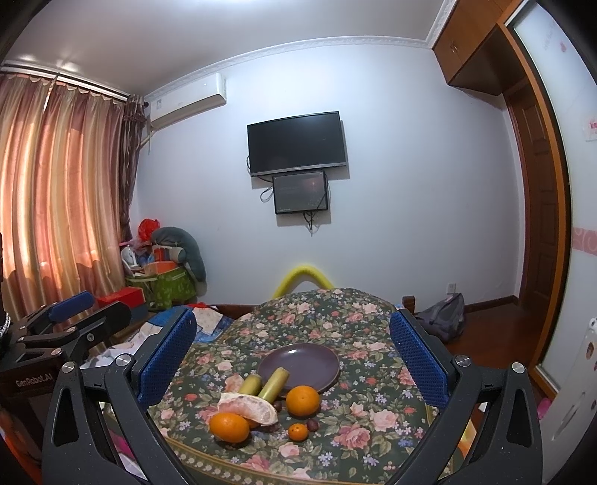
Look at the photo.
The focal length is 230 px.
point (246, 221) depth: 1.81 metres
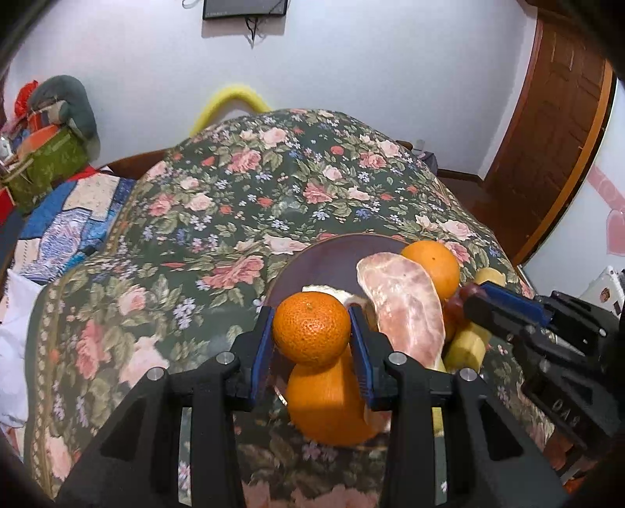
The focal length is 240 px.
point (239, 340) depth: 0.09 metres
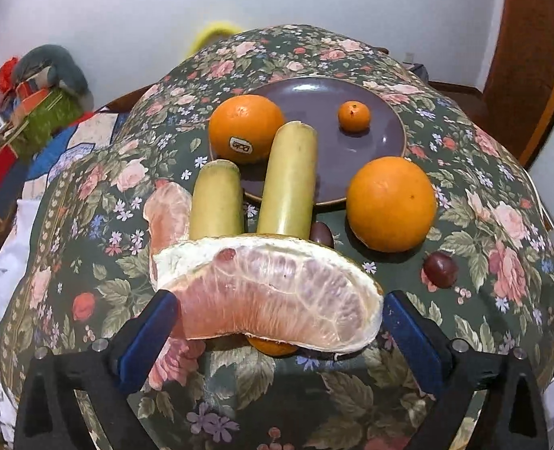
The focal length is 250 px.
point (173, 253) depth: 0.12 metres
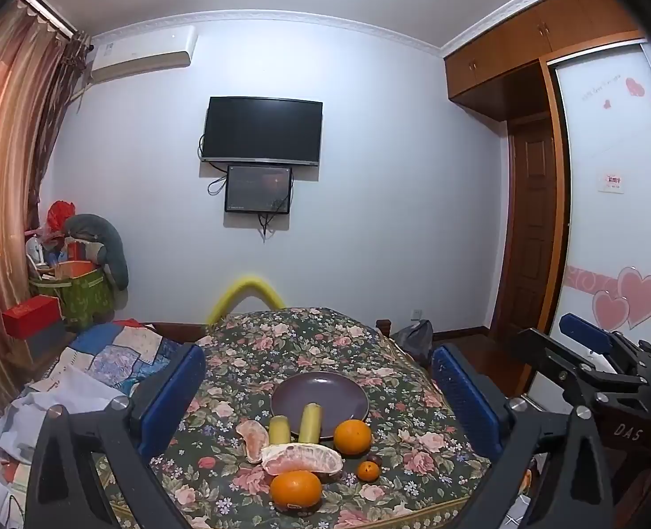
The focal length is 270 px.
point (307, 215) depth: 1.70 metres
